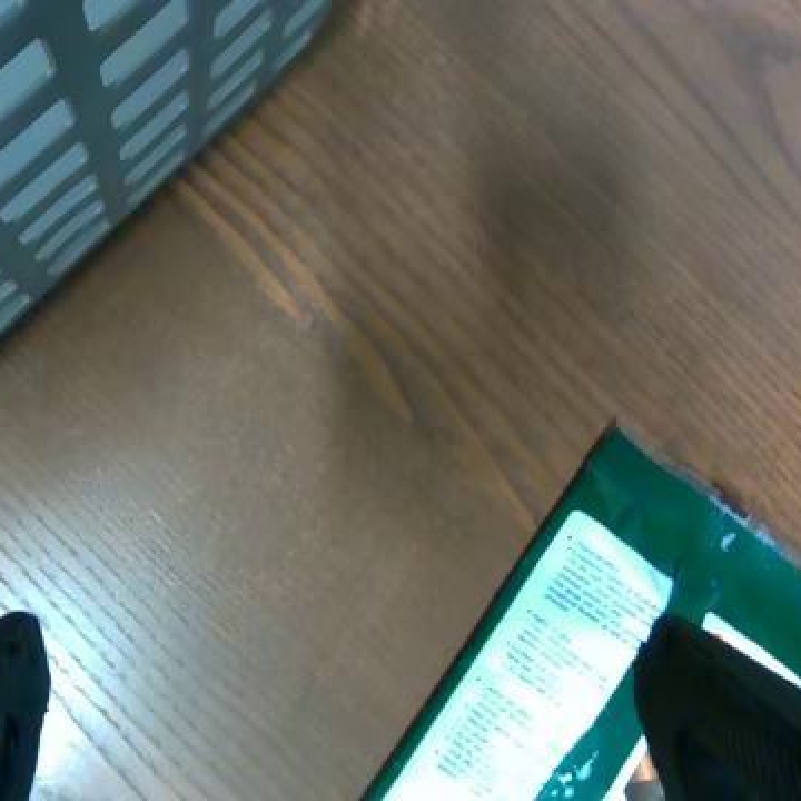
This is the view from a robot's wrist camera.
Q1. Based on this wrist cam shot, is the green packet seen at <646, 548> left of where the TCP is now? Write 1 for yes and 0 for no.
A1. 0

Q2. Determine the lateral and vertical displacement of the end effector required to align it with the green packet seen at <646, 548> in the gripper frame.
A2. 12.9 cm right, 11.6 cm down

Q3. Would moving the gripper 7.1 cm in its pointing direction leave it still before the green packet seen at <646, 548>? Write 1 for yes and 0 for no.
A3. 1

